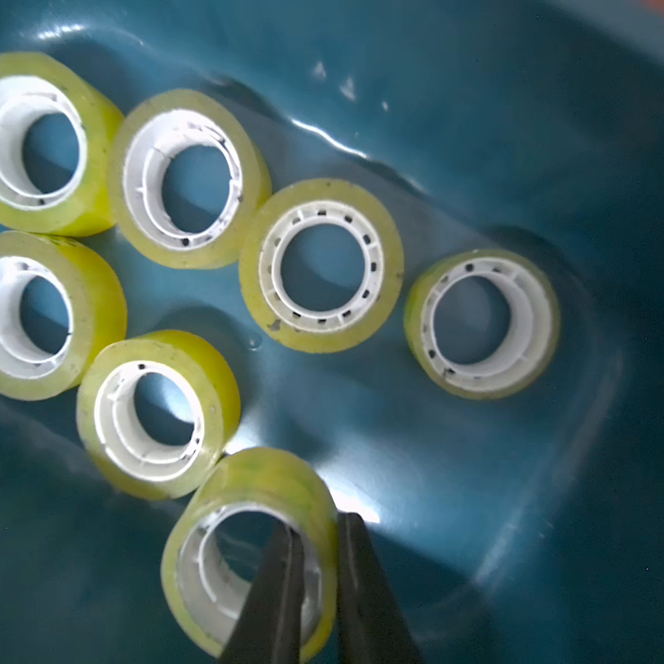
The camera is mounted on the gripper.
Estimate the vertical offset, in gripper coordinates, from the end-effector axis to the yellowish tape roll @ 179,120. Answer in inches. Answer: The gripper should go 3.5 inches up.
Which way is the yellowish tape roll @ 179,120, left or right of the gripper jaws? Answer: left
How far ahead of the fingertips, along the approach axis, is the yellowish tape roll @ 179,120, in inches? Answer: 2.3 inches from the fingertips.
